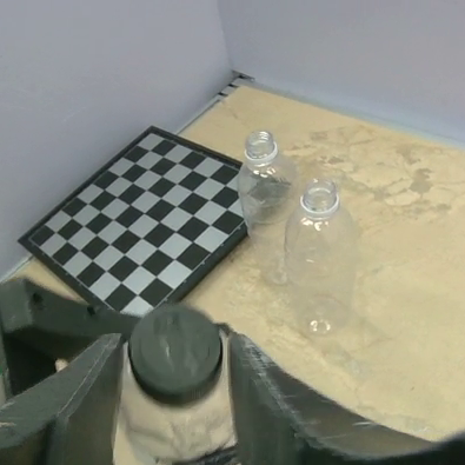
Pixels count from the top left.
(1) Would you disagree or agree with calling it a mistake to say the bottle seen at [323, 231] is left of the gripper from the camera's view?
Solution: agree
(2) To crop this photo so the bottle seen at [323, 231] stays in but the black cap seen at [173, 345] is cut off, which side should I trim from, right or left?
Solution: left
